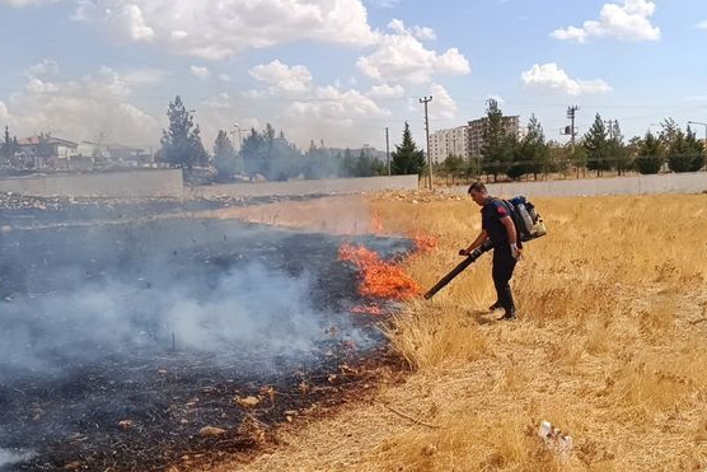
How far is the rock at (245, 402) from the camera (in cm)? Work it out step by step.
Endpoints: (234, 400), (260, 400)
Real size ≈ 21.4 cm
Size in the image = 260 - 234 = 26 px
Focal length ≈ 620 px
Depth = focal length × real size / size in the image = 620 × 21.4 / 26 = 510.3 cm
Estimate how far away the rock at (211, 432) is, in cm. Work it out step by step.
Endpoints: (199, 430), (225, 433)
Real size ≈ 19.2 cm
Size in the image = √((225 - 199)² + (433 - 430)²) = 26 px
Depth = focal length × real size / size in the image = 620 × 19.2 / 26 = 457.8 cm
